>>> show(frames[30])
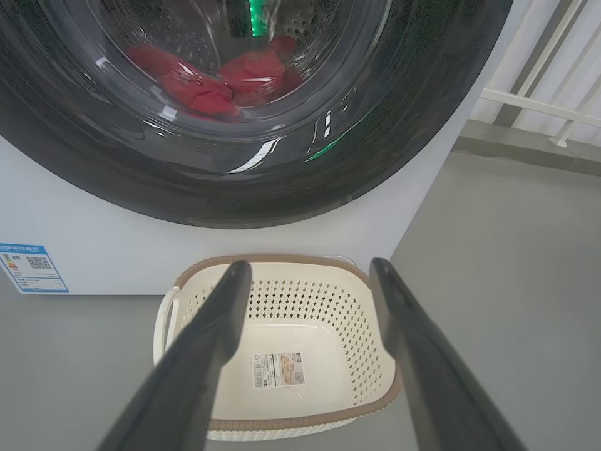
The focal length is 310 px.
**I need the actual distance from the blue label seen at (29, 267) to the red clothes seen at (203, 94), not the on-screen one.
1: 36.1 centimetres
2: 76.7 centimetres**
1

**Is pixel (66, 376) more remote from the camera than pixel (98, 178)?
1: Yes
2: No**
1

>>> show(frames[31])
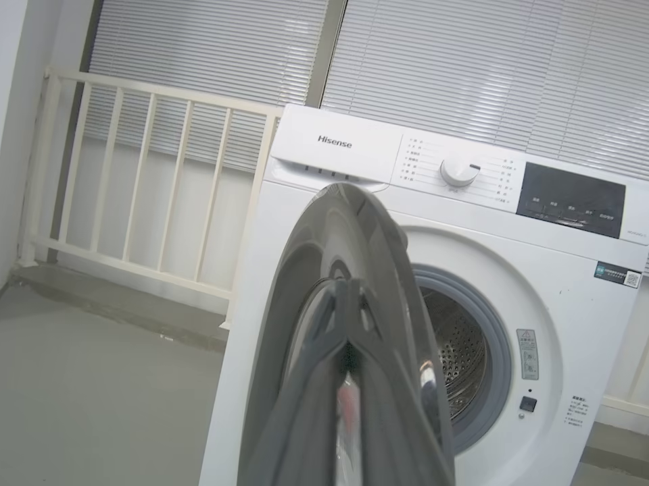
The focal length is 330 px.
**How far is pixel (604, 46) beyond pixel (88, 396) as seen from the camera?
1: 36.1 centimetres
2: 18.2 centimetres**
2

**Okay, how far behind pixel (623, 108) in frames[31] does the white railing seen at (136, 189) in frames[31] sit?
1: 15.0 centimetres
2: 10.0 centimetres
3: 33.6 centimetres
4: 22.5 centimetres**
3

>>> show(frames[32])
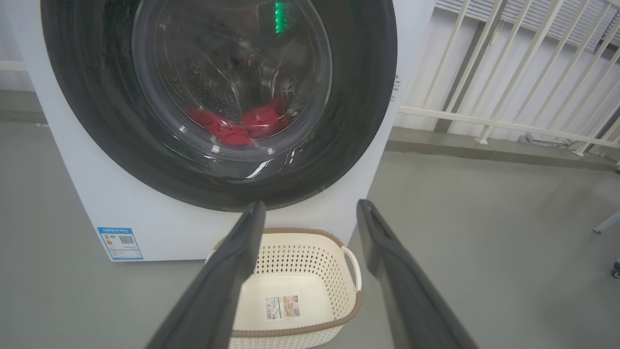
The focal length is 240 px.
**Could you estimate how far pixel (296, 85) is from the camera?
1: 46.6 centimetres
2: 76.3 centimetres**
1

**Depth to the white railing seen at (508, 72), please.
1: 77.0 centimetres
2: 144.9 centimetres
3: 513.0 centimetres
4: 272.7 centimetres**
2

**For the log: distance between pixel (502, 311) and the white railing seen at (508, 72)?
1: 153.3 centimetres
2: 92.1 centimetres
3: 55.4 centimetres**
1

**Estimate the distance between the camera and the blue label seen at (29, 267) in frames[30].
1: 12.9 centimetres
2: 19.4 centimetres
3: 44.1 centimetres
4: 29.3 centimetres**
3

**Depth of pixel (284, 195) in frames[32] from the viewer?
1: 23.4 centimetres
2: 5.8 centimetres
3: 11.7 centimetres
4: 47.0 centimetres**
4

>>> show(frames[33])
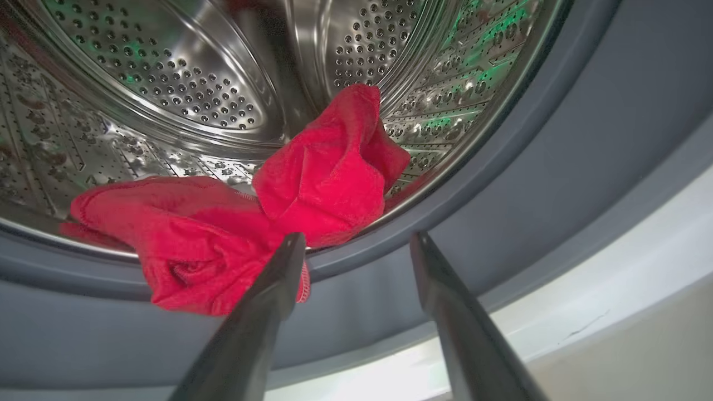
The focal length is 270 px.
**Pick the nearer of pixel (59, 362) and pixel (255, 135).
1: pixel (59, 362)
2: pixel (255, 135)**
1

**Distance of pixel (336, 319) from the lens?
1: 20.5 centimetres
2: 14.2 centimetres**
2

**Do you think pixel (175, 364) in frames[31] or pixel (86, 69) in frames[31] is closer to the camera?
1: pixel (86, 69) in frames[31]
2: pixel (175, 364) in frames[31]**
2

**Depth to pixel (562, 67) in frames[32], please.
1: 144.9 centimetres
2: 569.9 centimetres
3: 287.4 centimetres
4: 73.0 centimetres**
1

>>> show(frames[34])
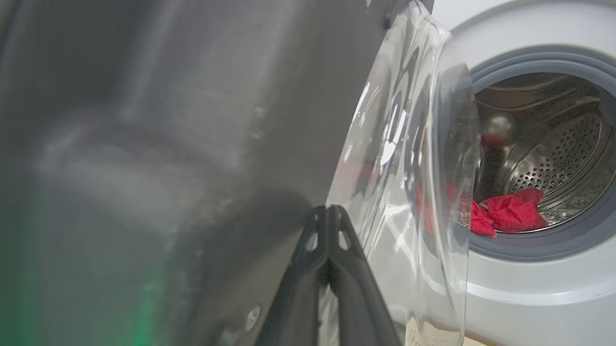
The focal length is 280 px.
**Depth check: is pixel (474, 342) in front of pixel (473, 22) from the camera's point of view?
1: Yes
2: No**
2

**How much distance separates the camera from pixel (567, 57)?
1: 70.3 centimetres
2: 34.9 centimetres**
2

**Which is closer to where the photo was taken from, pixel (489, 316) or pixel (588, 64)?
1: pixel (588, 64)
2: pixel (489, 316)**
1

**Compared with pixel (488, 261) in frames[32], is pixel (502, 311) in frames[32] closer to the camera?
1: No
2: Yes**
2

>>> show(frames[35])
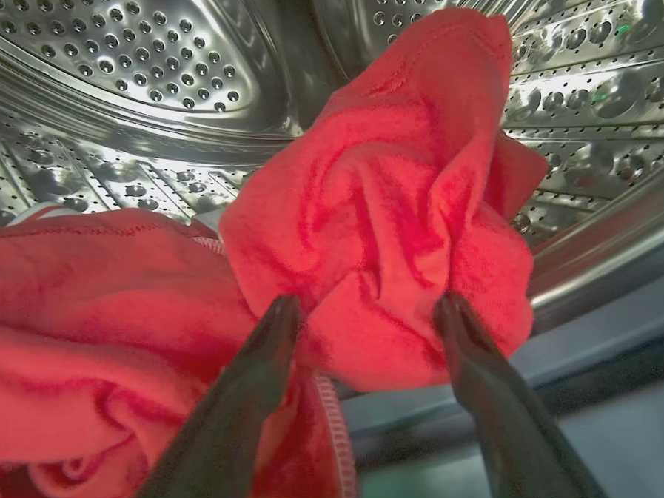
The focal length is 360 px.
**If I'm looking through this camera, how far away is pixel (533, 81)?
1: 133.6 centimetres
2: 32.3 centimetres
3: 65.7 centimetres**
2

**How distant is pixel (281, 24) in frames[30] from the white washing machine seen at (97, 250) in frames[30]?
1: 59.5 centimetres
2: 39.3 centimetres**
2

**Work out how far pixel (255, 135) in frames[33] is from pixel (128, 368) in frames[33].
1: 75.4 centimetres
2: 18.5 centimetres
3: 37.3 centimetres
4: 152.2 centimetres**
3

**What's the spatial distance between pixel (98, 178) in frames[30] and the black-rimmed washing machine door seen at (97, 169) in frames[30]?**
1.1 centimetres

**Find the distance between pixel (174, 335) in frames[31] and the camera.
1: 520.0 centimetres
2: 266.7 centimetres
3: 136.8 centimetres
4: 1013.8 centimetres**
3

